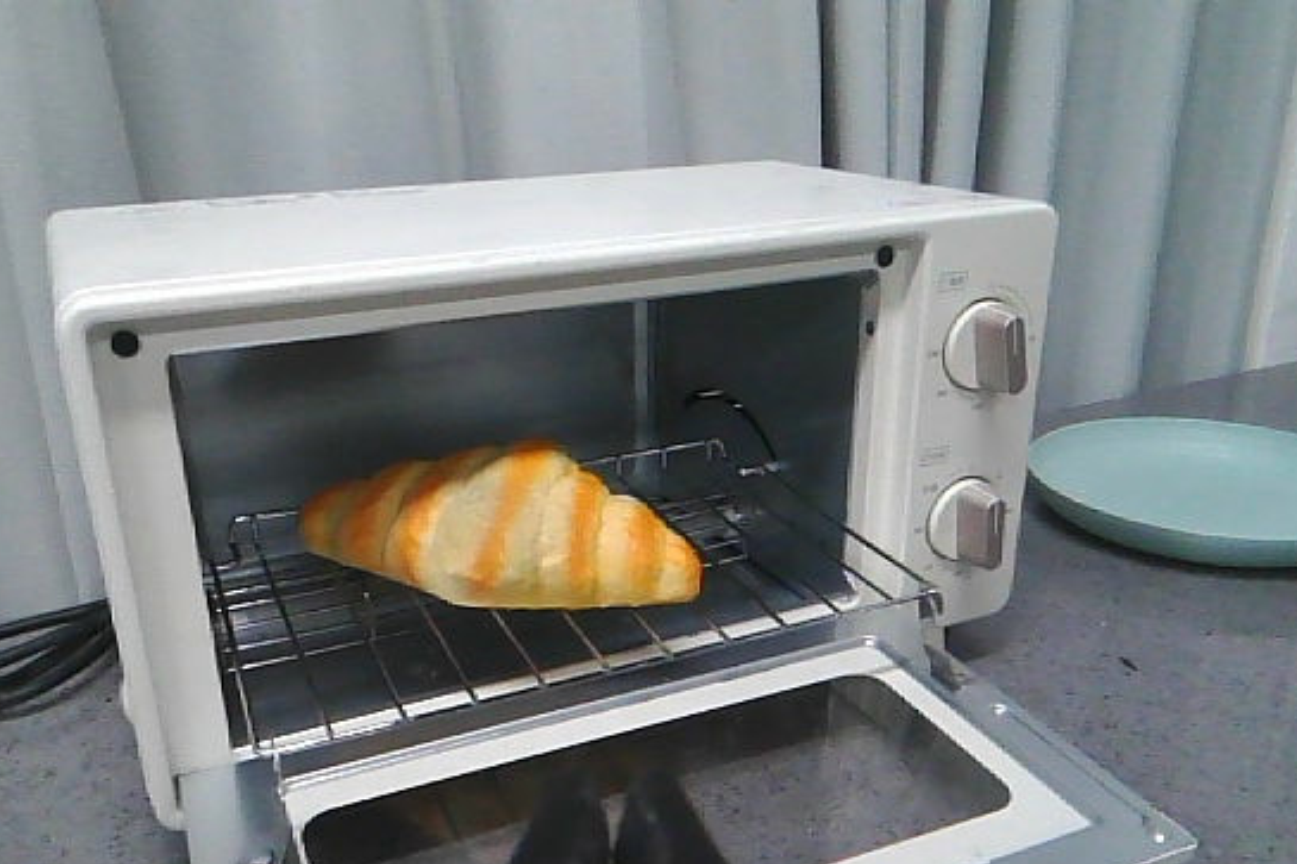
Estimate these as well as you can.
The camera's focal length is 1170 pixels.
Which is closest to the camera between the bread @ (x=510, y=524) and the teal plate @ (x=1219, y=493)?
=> The bread
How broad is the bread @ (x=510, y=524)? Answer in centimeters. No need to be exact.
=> 6 cm
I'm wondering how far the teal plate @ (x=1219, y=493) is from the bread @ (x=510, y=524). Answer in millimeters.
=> 484 mm
